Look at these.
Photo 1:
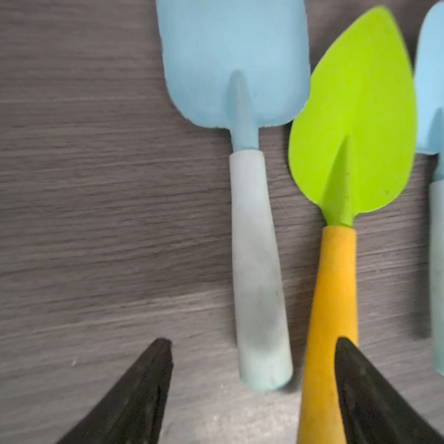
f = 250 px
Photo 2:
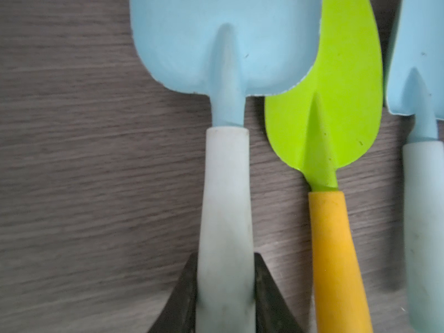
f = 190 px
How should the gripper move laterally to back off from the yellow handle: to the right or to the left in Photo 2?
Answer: left
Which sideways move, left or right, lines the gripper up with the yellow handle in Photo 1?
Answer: right
